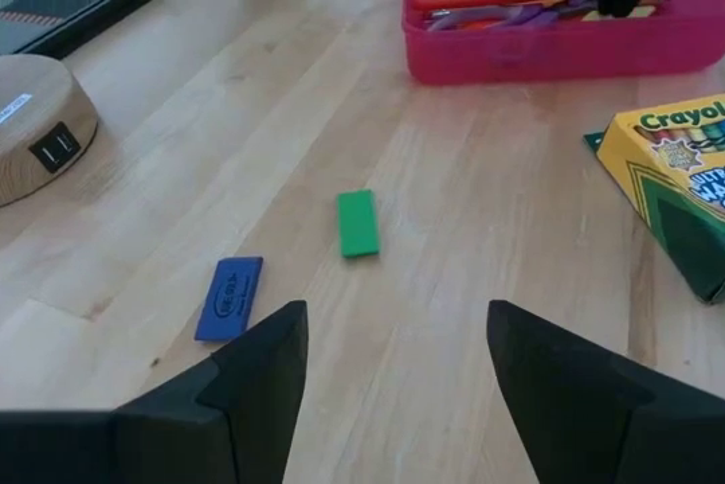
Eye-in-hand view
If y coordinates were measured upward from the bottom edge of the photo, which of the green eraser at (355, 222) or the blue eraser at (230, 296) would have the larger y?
The green eraser.
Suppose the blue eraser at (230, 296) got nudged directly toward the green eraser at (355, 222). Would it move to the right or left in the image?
Right.
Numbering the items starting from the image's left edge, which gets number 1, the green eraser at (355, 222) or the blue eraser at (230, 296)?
The blue eraser.
